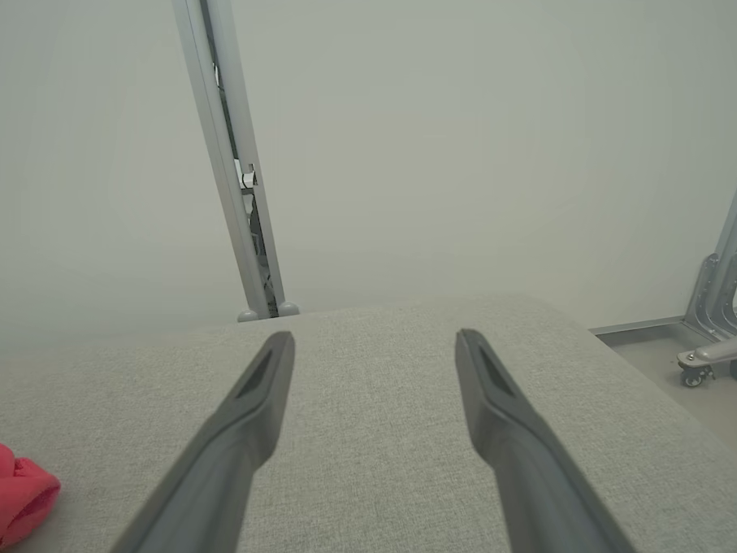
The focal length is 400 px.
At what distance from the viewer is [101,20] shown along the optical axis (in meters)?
0.567

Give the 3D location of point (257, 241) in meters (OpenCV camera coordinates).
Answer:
(-0.203, -0.062, 0.742)

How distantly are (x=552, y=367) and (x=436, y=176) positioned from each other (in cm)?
45.9

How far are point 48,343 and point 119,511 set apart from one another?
25.75 inches

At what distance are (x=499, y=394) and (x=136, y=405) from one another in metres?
0.347

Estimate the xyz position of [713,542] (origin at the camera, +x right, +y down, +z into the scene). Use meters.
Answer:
(0.192, 0.147, 0.202)

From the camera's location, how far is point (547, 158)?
2.459 ft

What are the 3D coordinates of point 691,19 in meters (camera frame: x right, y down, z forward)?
(0.551, -0.438, 0.685)

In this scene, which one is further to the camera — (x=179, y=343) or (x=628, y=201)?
(x=628, y=201)

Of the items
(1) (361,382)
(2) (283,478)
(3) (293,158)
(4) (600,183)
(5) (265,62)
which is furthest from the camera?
(4) (600,183)

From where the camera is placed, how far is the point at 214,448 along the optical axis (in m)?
0.069

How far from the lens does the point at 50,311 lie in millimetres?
701

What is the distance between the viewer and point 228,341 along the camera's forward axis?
1.418ft

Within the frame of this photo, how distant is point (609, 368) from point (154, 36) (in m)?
0.715

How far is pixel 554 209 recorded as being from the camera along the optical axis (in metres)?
0.792

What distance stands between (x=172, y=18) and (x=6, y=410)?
1.779 ft

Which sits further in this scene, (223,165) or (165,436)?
(223,165)

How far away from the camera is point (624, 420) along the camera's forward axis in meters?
0.291

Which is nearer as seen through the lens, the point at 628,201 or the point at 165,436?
the point at 165,436

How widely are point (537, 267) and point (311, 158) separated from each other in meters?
0.506

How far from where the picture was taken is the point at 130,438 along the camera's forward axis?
294 millimetres

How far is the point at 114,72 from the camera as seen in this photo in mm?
593

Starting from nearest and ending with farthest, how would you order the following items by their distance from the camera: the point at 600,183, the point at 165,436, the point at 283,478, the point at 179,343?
the point at 283,478
the point at 165,436
the point at 179,343
the point at 600,183
